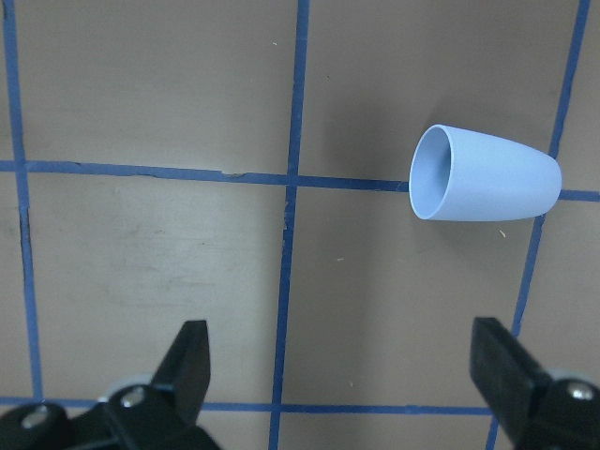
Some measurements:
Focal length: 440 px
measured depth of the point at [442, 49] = 0.375m.
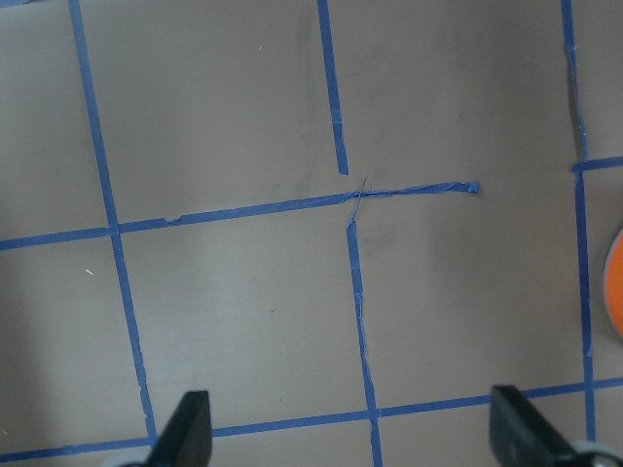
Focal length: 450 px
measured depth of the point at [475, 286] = 0.474m.
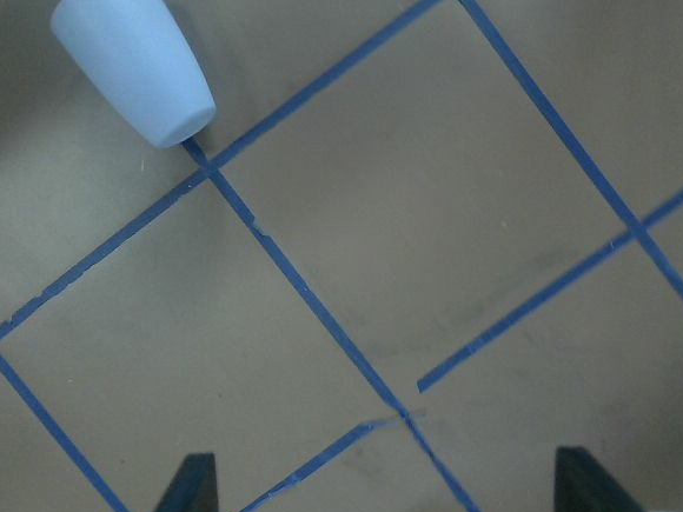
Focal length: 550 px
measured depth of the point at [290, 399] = 0.444m.
